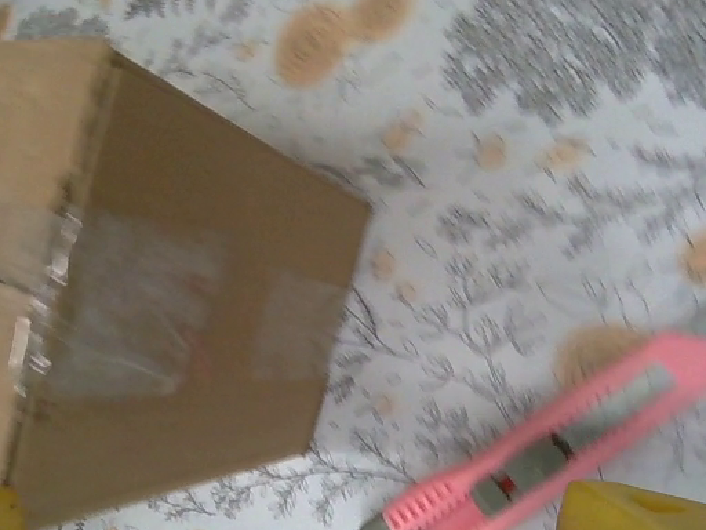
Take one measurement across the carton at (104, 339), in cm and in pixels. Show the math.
Actual span: about 13.1 cm
Edge pixels: (104, 44), (104, 507)
Span in the image = 507 - 44 = 463 px
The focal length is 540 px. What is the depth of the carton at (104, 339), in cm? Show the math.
Distance from the camera = focal length * actual span / span in the image = 540 * 13.1 / 463 = 15.3 cm
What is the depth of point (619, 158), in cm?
21.2
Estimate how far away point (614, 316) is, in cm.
20.9
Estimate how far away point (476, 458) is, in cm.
22.6
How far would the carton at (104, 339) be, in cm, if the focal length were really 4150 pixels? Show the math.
Distance from the camera = focal length * actual span / span in the image = 4150 * 13.1 / 463 = 117.4 cm
